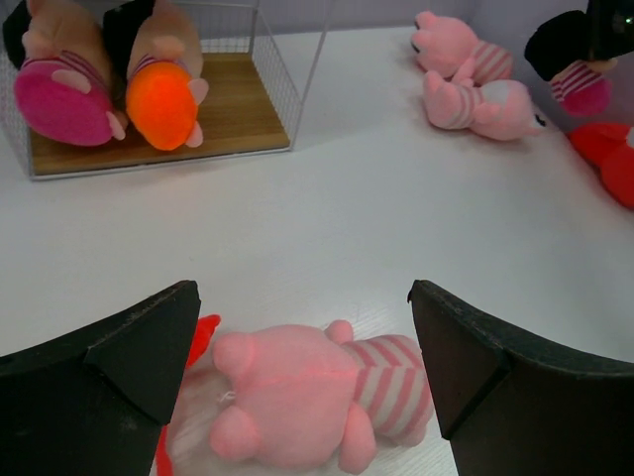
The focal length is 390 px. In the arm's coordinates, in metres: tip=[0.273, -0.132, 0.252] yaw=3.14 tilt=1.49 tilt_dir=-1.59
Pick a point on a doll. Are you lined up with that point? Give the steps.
Doll: pixel (165, 93)
Spot straight below the gripper: (257, 390)
Gap right in the picture ~ -0.114 m
Gap up in the picture ~ 0.257 m
Picture right, in the arm's axes = (cos(yaw), sin(yaw)) = (cos(3.14), sin(3.14)) = (-1.000, 0.002)
Picture up, in the arm's axes = (-sin(yaw), cos(yaw)) = (-0.002, -1.000)
Move = gap right * picture right + gap up * picture up = -0.114 * (-1.000, 0.002) + 0.257 * (-0.002, -1.000) = (0.113, -0.257) m
New position = tip + move = (0.273, -0.132) + (0.113, -0.257) = (0.386, -0.389) m
Length of the move = sqrt(0.113**2 + (-0.257)**2) = 0.281 m
Lined up (within 0.02 m)? 0.281 >= 0.02, so no
